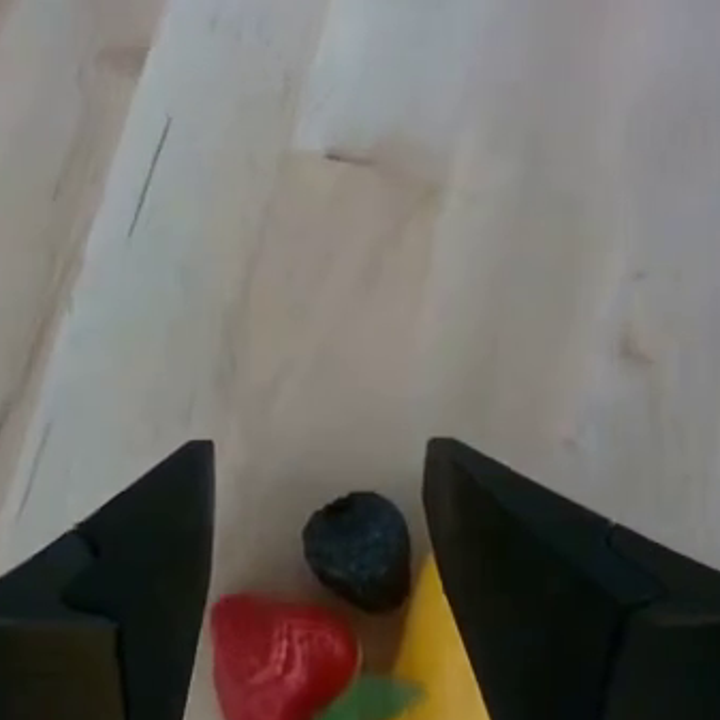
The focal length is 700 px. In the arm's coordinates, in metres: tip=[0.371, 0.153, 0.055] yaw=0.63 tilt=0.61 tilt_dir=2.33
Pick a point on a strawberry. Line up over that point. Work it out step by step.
Strawberry: pixel (280, 661)
Where the gripper would land: (333, 495)
Offset right in the picture ~ -0.011 m
Offset up in the picture ~ -0.033 m
Picture right, in the arm's axes = (cos(yaw), sin(yaw)) = (cos(0.63), sin(0.63)) = (0.808, 0.589)
Picture up, in the arm's axes = (-sin(yaw), cos(yaw)) = (-0.589, 0.808)
Move = offset right * picture right + offset up * picture up = -0.011 * (0.808, 0.589) + (-0.033) * (-0.589, 0.808) = (0.011, -0.033) m
New position = tip + move = (0.371, 0.153) + (0.011, -0.033) = (0.382, 0.120) m
Length of the move = sqrt(0.011**2 + (-0.033)**2) = 0.035 m
Lined up before moving (within 0.02 m)? 0.035 >= 0.02, so no
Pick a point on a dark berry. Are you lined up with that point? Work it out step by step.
Dark berry: pixel (360, 550)
Where the gripper would land: (333, 495)
Offset right in the picture ~ 0.005 m
Offset up in the picture ~ -0.011 m
Picture right, in the arm's axes = (cos(yaw), sin(yaw)) = (cos(0.63), sin(0.63)) = (0.808, 0.589)
Picture up, in the arm's axes = (-sin(yaw), cos(yaw)) = (-0.589, 0.808)
Move = offset right * picture right + offset up * picture up = 0.005 * (0.808, 0.589) + (-0.011) * (-0.589, 0.808) = (0.011, -0.006) m
New position = tip + move = (0.371, 0.153) + (0.011, -0.006) = (0.382, 0.147) m
Length of the move = sqrt(0.011**2 + (-0.006)**2) = 0.013 m
Lined up (within 0.02 m)? 0.013 < 0.02, so yes
